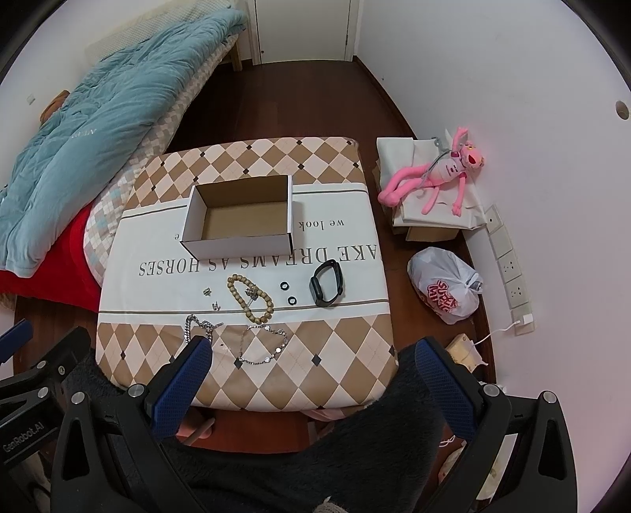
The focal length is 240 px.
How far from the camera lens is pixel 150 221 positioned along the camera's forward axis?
0.438m

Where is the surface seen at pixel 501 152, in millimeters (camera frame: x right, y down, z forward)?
(608, -373, 541)

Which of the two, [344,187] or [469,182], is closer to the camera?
[344,187]

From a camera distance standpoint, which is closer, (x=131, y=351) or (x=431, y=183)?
(x=131, y=351)

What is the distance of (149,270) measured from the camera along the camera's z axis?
396 mm

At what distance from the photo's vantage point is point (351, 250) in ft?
1.378

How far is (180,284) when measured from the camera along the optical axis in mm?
388

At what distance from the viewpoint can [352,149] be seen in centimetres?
52.1

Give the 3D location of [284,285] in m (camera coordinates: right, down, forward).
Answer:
(-0.046, 0.028, 0.394)

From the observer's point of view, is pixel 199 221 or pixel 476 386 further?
pixel 199 221

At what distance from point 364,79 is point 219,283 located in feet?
6.578

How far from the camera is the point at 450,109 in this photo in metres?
0.736

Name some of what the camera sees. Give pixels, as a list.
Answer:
- thin bracelet [263,342]

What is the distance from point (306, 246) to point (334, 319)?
13.5 cm

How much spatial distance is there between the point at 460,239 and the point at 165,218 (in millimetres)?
1015

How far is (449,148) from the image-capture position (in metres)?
0.754

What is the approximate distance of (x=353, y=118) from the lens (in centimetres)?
126.5

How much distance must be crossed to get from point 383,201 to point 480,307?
553mm
